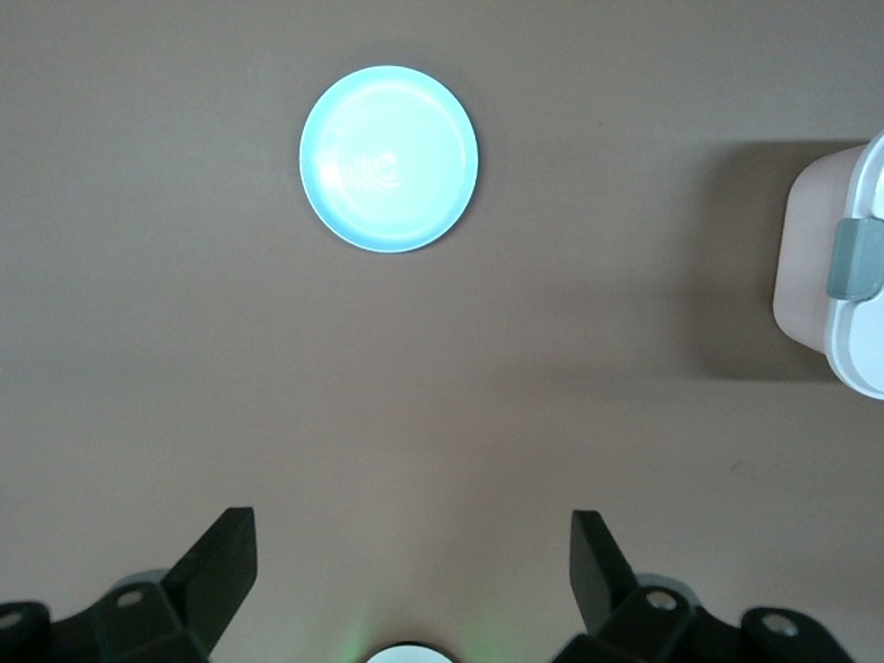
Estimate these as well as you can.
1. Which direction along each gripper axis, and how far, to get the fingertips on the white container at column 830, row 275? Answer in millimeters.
327 right, 89 up, 283 forward
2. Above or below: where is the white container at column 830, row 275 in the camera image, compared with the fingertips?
above
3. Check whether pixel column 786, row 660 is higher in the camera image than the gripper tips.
no
